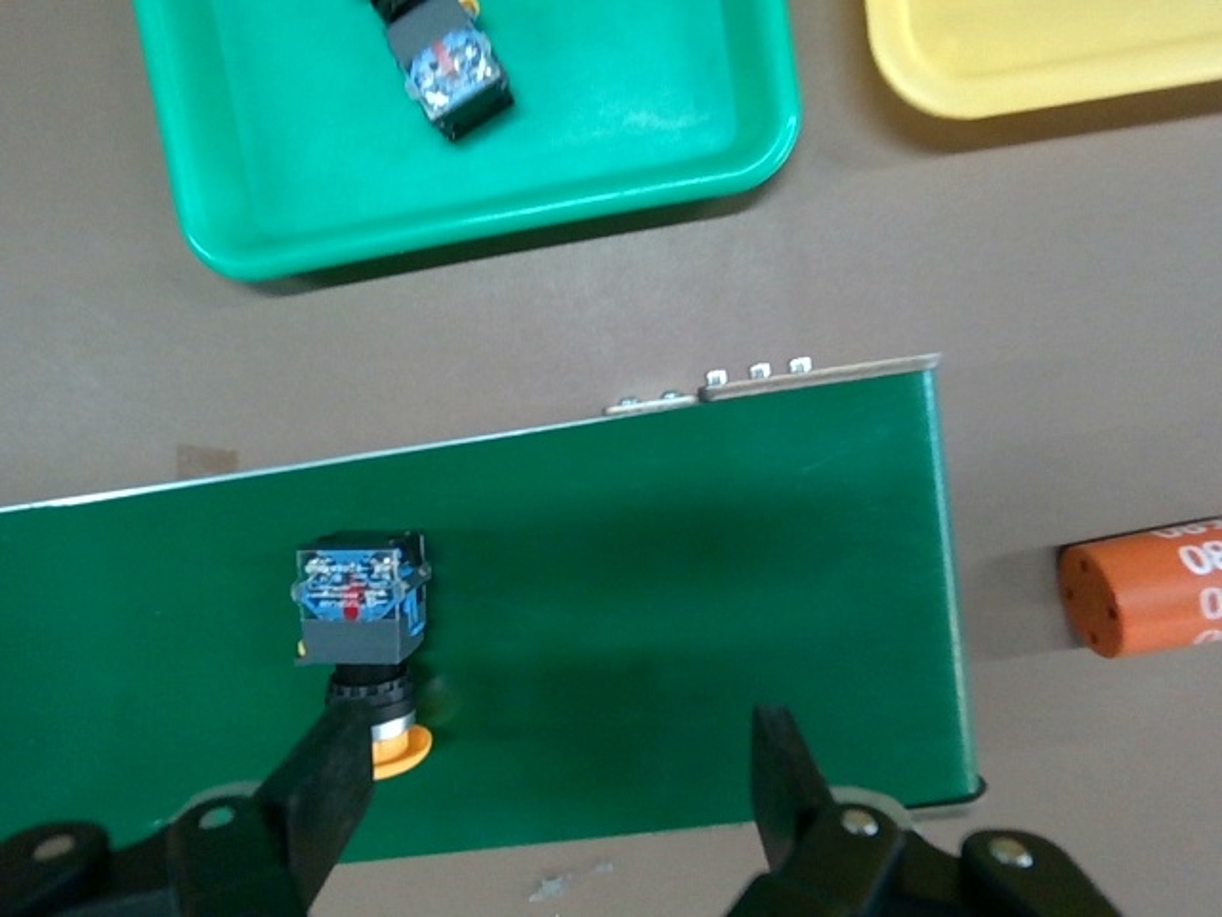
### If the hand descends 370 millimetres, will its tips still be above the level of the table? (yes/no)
no

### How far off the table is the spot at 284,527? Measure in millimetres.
approx. 73 millimetres

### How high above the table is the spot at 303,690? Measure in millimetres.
approx. 73 millimetres

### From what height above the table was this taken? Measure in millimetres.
approx. 320 millimetres

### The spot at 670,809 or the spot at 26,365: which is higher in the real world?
the spot at 670,809

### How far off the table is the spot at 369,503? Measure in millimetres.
approx. 73 millimetres

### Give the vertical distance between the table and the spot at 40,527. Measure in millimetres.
approx. 73 millimetres

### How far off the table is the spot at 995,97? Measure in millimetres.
approx. 28 millimetres

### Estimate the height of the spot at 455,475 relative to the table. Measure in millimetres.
approx. 73 millimetres

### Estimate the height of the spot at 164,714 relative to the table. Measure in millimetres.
approx. 74 millimetres

